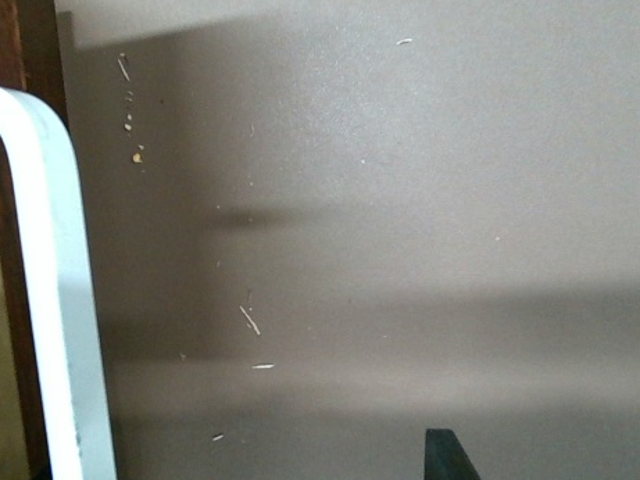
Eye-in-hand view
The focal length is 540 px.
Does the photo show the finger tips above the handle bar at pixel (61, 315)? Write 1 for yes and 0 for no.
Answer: 0
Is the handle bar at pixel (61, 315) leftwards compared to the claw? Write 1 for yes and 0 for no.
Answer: 1
